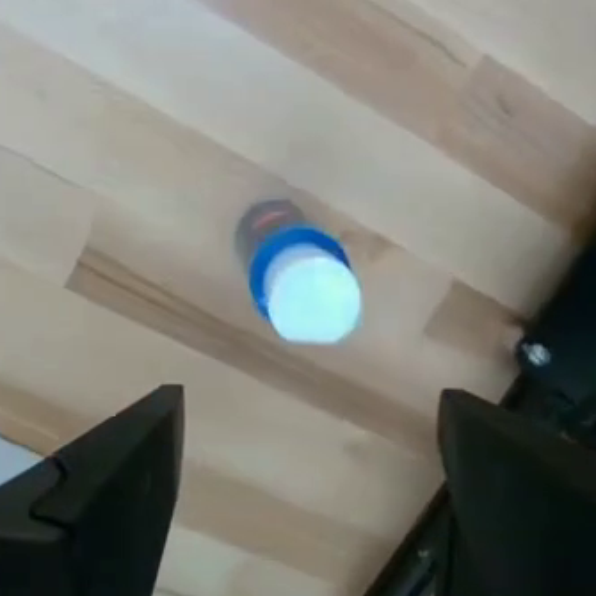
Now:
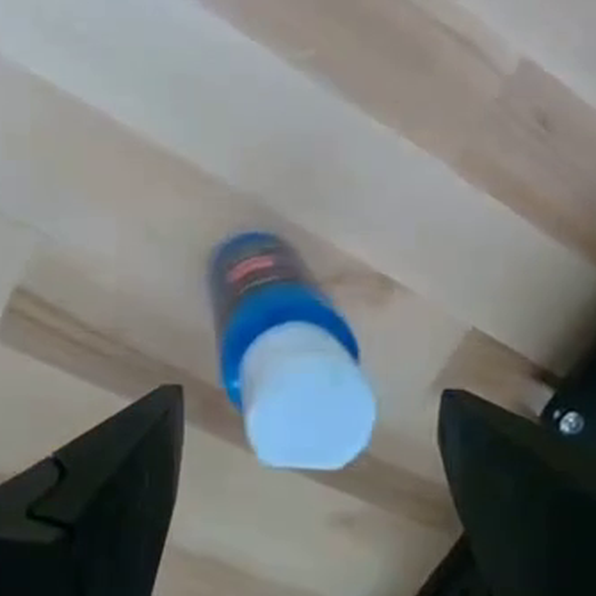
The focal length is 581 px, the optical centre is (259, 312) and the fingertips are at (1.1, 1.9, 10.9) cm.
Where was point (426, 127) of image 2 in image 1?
[407, 111]
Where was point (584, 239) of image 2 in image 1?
[545, 202]
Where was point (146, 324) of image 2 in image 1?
[188, 277]
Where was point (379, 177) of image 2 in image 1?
[373, 153]
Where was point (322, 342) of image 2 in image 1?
[324, 256]
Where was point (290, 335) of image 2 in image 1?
[297, 251]
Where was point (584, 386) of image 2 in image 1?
[547, 323]
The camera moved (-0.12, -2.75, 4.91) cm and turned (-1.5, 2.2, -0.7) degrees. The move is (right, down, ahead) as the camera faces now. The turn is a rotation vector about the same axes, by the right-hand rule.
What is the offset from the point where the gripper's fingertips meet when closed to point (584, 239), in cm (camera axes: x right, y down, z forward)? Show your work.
In image 1: (545, 202)
Lens distortion: small
With the camera's turn undone = (545, 202) rotated by (1.5, -2.2, 0.7) degrees = (521, 192)
Shift in x = 521 − 584 = -63 px
Pixels from centre = 521 − 259 = 262 px
Depth = (focal length × move right − pixels from centre × move ahead) / shift = (581 × (-0.12) − 262 × 4.91) / (-63) = (-69.72 − 1286.42) / (-63) = -1356.14 / (-63) = 21.5 cm
Right of the camera = (x − centre x) × depth / focal length = (584 − 259) × 21.5 / 581 = 12.0 cm
Down from the camera = (y − centre y) × depth / focal length = (239 − 312) × 21.5 / 581 = -2.7 cm
Offset = (right, down, depth) − fingertips = (12.0, -2.7, 21.5) − (1.1, 1.9, 10.9) = (10.9, -4.6, 10.6) cm
Between the fingers? no
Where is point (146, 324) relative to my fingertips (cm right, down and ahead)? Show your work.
In image 1: (188, 277)
Lens distortion: small
With the camera's turn undone = (188, 277) rotated by (1.5, -2.2, 0.7) degrees = (166, 260)
Shift in y = 260 − 324 = -64 px
Pixels from centre = 260 − 312 = -52 px
Depth = (focal length × move down − pixels from centre × move ahead) / shift = (581 × (-2.75) − (-52) × 4.91) / (-64) = (-1597.75 − (-255.32)) / (-64) = -1342.43 / (-64) = 21.0 cm
Right of the camera = (x − centre x) × depth / focal length = (146 − 259) × 21.0 / 581 = -4.1 cm
Down from the camera = (y − centre y) × depth / focal length = (324 − 312) × 21.0 / 581 = 0.4 cm
Offset = (right, down, depth) − fingertips = (-4.1, 0.4, 21.0) − (1.1, 1.9, 10.9) = (-5.2, -1.5, 10.1) cm
Between the fingers? no
